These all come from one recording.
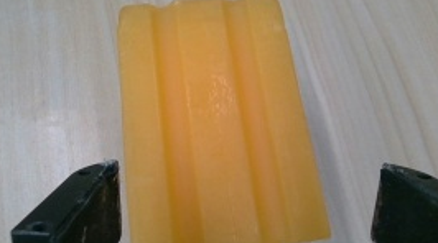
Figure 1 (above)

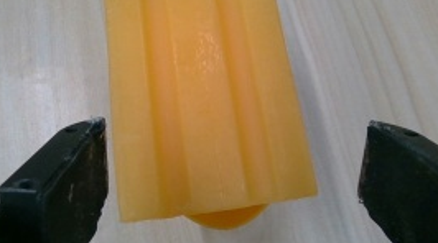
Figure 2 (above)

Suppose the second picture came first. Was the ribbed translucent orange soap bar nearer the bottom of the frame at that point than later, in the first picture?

No.

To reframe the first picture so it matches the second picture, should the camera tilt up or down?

Down.

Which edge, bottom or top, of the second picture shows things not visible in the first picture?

Bottom.

